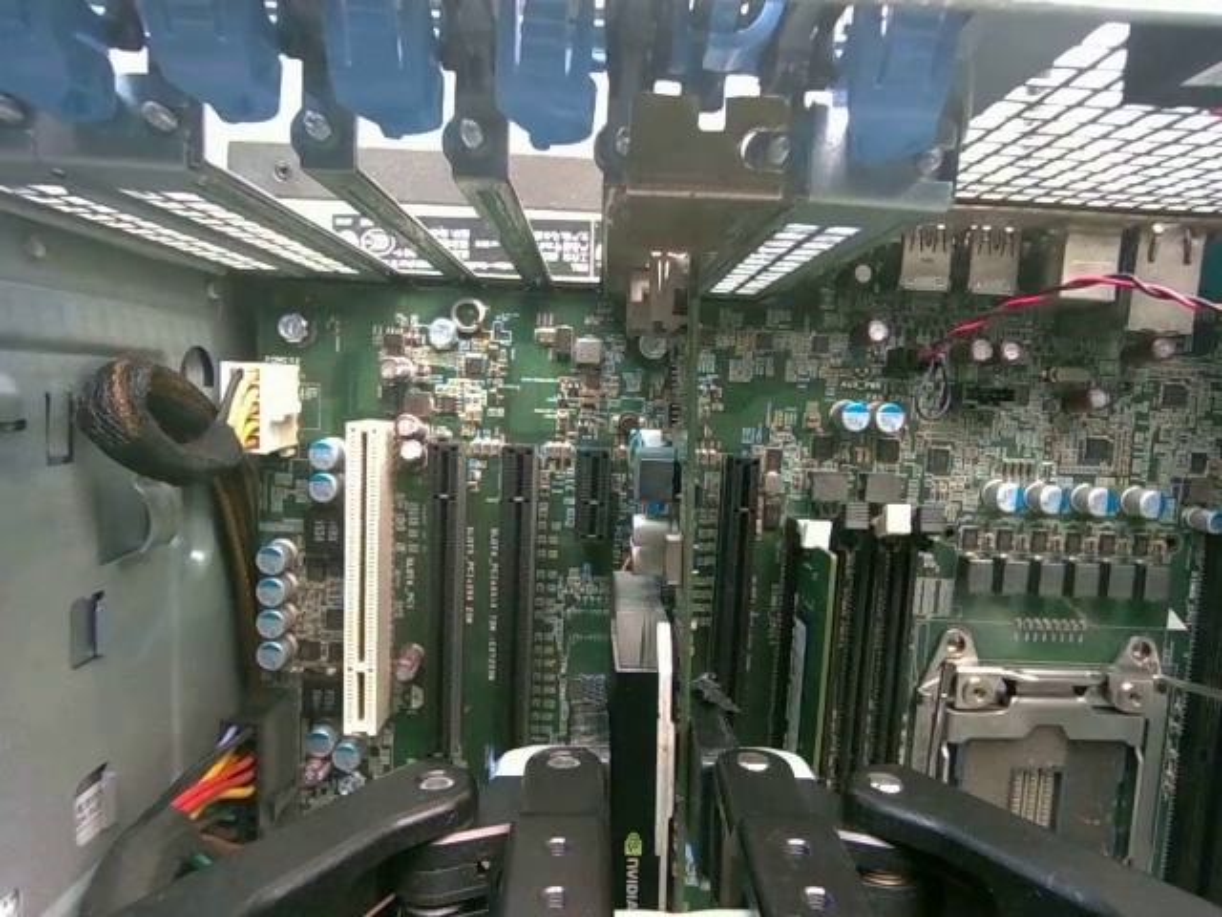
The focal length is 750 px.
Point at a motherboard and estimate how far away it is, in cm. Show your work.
Location: (898, 562)
Edge pixels: (263, 603), (1201, 556)
Span in pixels = sqrt((1201 - 263)**2 + (603 - 556)**2) = 939 px
Actual span ~ 27.0 cm
Depth = focal length * actual span / span in pixels = 750 * 27.0 / 939 = 21.6 cm
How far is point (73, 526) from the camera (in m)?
0.149
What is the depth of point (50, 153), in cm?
9.9
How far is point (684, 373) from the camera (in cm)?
21.1
